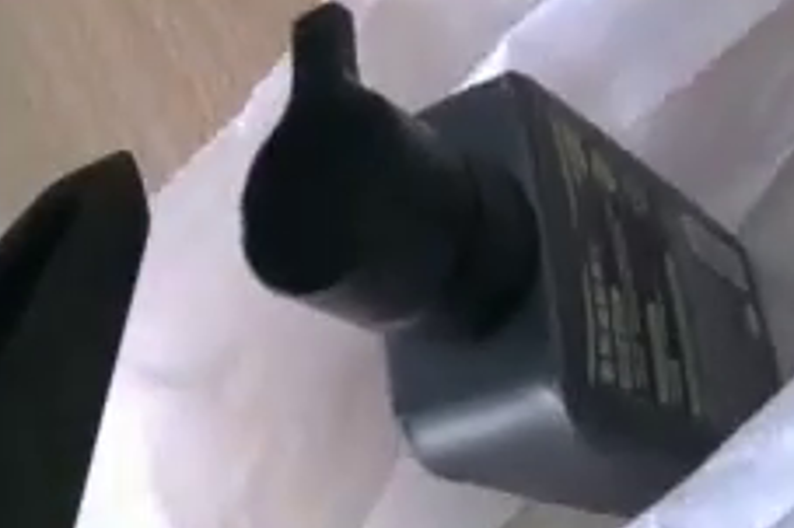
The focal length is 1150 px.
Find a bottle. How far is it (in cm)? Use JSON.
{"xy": [463, 225], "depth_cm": 17.8}
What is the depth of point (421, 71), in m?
0.285
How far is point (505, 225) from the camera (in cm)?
18.2
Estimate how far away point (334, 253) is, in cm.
16.4
